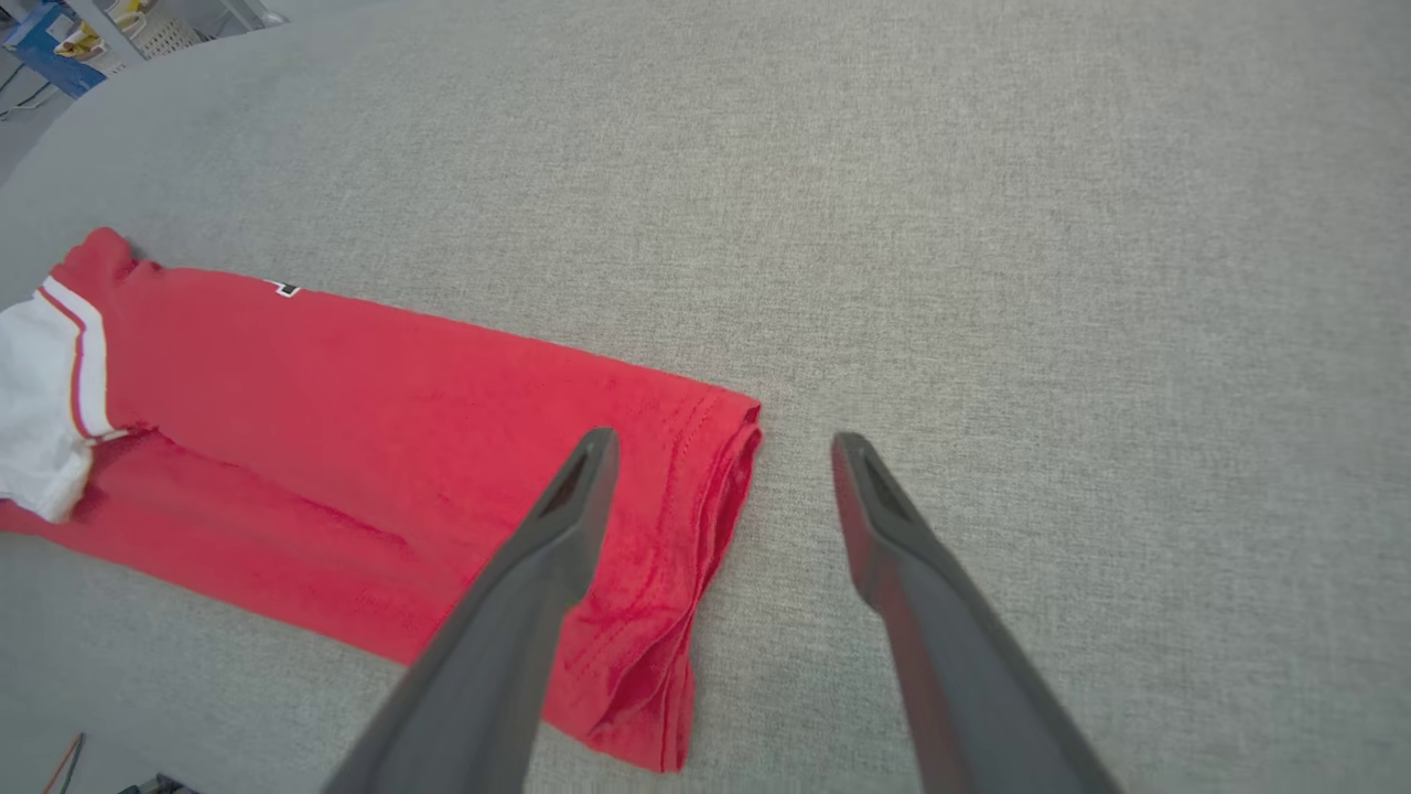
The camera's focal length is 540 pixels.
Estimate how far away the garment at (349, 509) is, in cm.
22.1
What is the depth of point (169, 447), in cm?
25.5
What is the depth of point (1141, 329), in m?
0.18
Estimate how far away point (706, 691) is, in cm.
17.9
